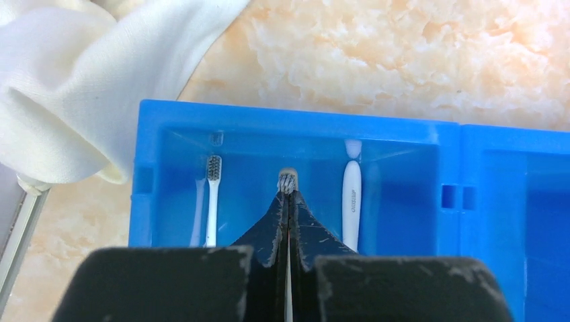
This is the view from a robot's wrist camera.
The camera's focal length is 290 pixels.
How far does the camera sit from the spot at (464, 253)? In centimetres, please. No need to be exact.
14 cm.
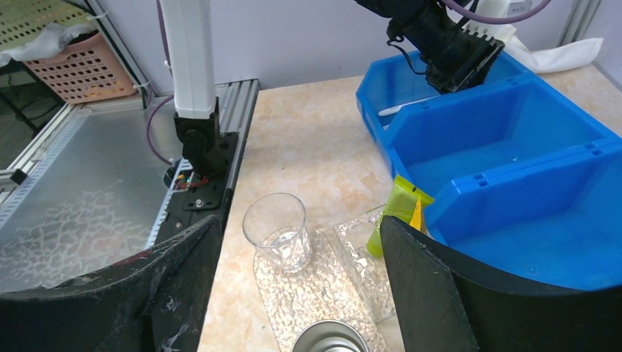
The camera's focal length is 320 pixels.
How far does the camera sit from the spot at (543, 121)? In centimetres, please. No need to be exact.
45 cm.
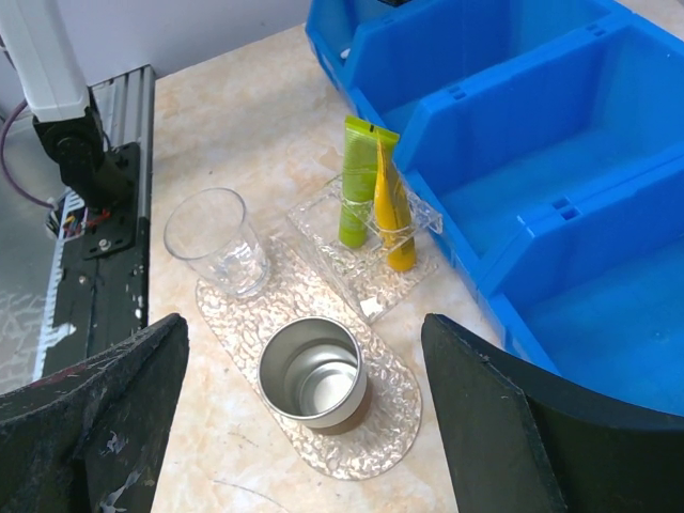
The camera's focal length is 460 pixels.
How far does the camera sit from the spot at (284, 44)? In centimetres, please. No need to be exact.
73 cm.
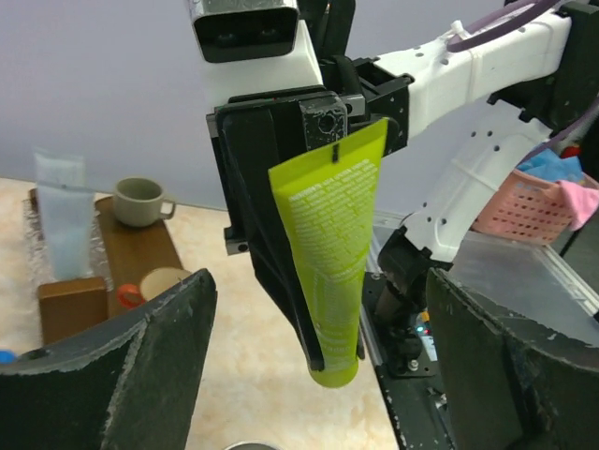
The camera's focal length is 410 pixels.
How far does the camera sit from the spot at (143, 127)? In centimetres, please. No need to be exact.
70 cm.
